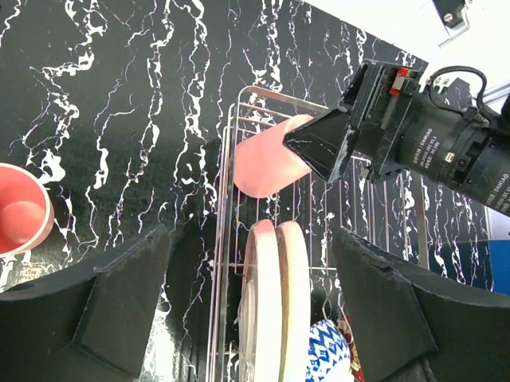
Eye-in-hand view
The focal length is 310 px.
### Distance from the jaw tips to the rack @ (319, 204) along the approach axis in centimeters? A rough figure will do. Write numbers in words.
twenty-four centimetres

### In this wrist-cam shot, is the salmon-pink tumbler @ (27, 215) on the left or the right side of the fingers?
left

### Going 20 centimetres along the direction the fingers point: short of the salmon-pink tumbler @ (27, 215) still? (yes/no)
no

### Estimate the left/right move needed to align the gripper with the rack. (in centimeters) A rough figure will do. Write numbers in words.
right: eleven centimetres

